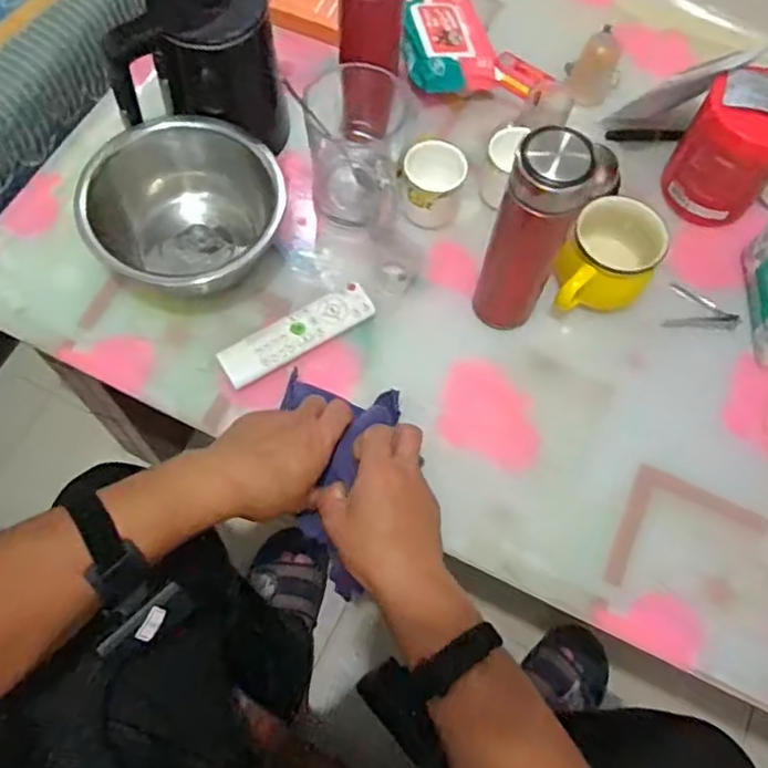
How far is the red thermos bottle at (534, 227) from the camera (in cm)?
62.3
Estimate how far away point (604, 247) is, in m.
0.657
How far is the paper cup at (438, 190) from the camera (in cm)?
74.5
